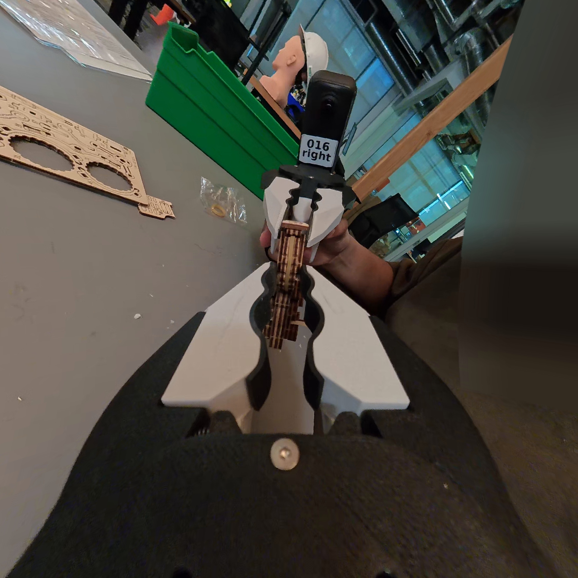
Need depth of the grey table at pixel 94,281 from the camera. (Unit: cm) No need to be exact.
I'd say 15 cm.
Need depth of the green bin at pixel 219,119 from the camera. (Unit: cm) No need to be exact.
I'd say 37 cm.
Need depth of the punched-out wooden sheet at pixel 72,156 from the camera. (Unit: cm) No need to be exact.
I'd say 19 cm.
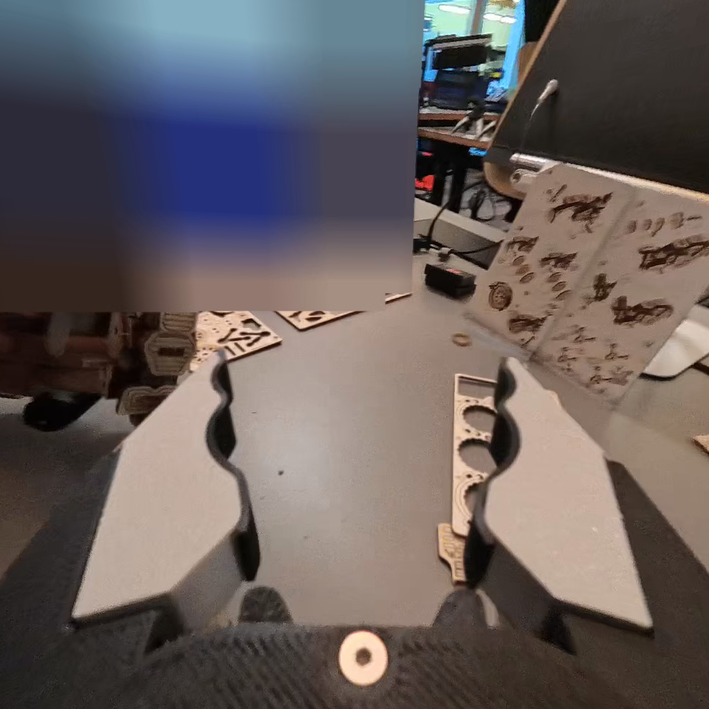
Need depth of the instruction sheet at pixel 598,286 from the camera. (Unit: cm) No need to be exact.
I'd say 35 cm.
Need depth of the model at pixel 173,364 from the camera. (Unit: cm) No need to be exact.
I'd say 16 cm.
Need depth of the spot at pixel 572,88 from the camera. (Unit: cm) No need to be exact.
I'd say 40 cm.
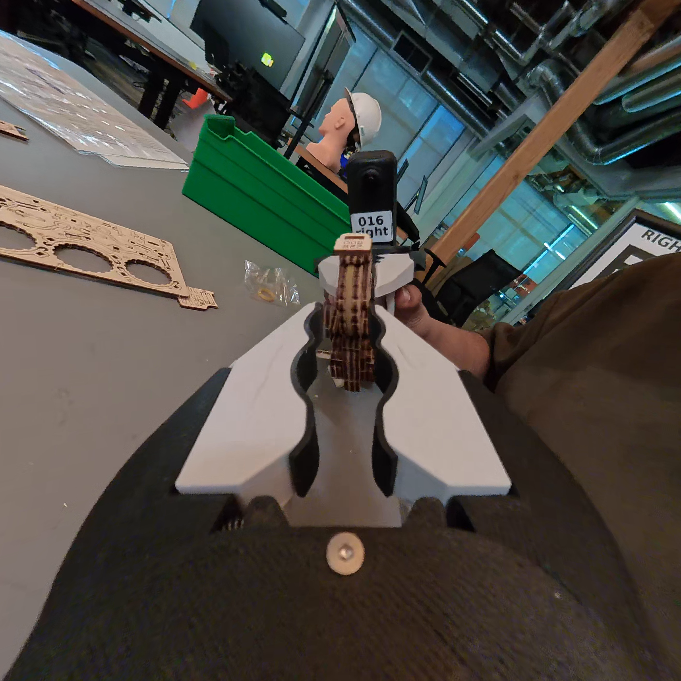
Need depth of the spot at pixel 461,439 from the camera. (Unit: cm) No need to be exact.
I'd say 7 cm.
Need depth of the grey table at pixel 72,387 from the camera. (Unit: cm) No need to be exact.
I'd say 17 cm.
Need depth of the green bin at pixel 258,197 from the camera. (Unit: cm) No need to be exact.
I'd say 44 cm.
